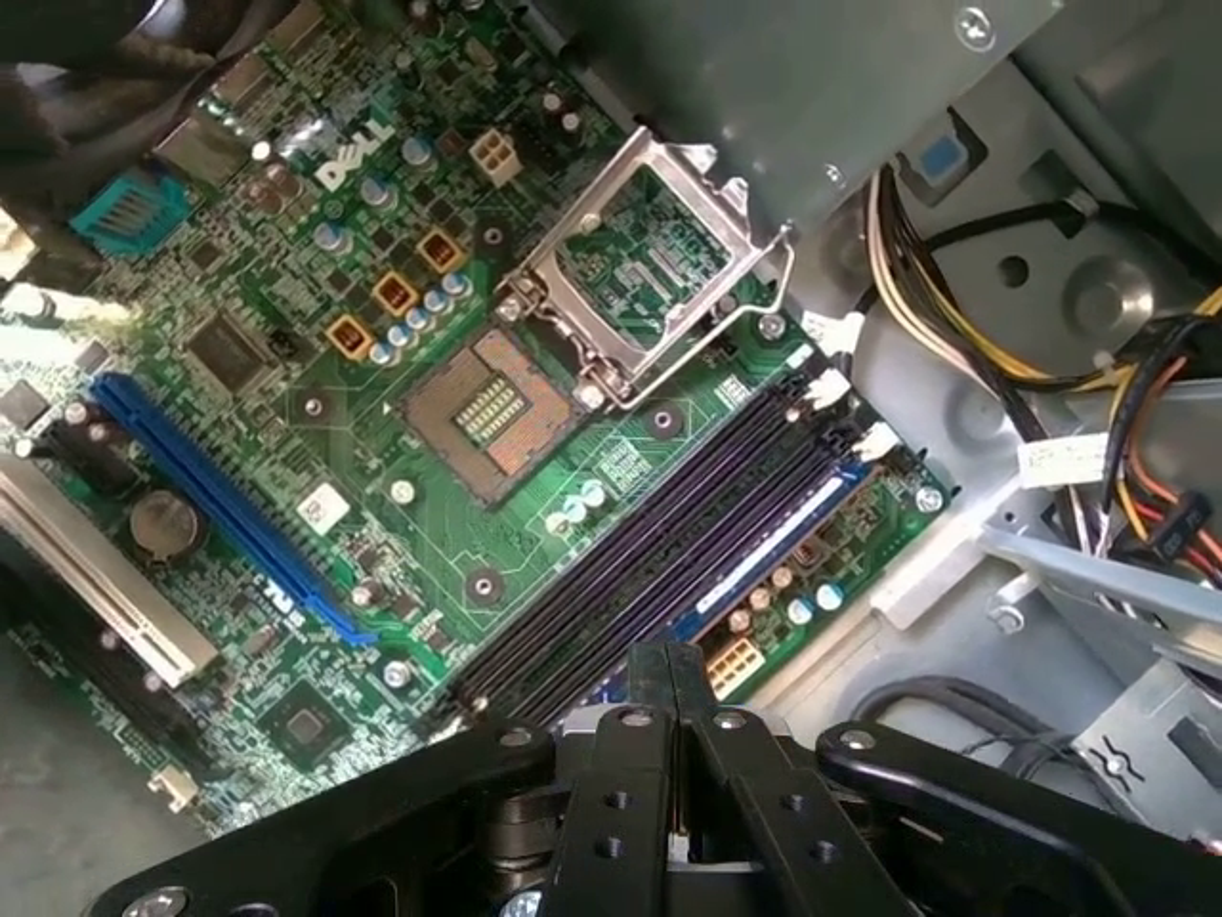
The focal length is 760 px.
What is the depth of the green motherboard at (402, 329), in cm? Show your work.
True size: about 24.0 cm
Opposite edges: (60, 680), (608, 120)
Size in the image = sqrt((608 - 60)^2 + (680 - 120)^2) = 784 px
Depth = focal length * true size / size in the image = 760 * 24.0 / 784 = 23.3 cm
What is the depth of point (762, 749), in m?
0.108
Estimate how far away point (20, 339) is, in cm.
22.5
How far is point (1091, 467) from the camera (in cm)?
20.2
